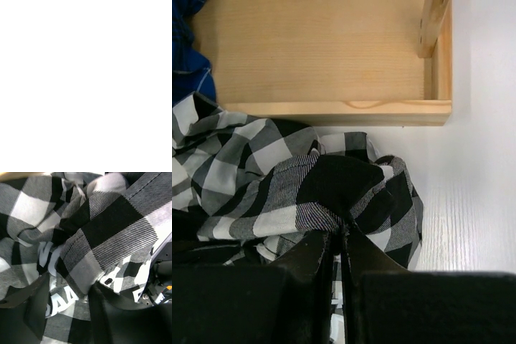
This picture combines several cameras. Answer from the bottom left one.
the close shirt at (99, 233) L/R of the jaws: right
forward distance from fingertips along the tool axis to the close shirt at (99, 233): 0.013 meters
